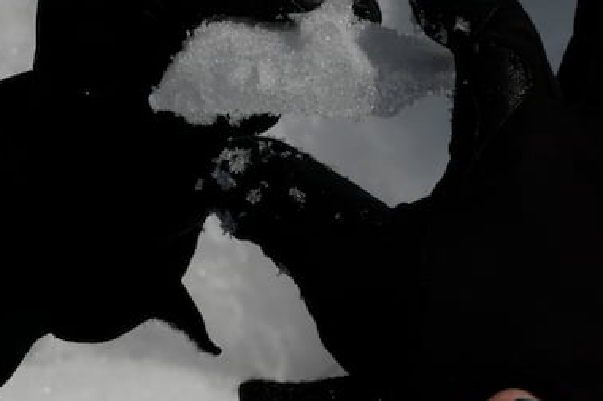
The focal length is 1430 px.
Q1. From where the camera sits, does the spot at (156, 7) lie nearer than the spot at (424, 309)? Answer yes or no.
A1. No

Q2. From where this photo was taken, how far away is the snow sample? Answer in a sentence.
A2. The distance between the lens and the snow sample is 45.0 centimetres.

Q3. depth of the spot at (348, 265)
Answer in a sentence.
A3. The estimated depth of the spot at (348, 265) from the camera is 42.6 centimetres.

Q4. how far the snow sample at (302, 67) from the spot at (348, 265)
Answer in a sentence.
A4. From the snow sample at (302, 67) to the spot at (348, 265) it is 6.7 centimetres.

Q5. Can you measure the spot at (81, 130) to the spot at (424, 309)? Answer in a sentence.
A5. The real-world distance between the spot at (81, 130) and the spot at (424, 309) is approximately 15.9 centimetres.

